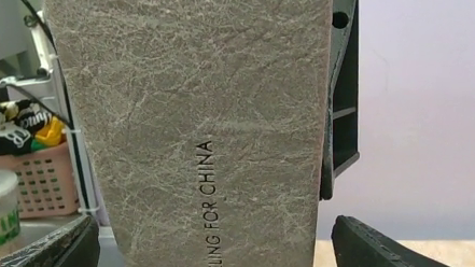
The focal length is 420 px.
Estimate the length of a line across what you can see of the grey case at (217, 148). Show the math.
Physical size ≈ 6.3 cm
Opposite edges: (88, 148), (322, 148)
Apparent size = 322 − 88 = 234 px
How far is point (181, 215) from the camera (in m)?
0.126
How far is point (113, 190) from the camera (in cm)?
12.4
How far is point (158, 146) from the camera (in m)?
0.113
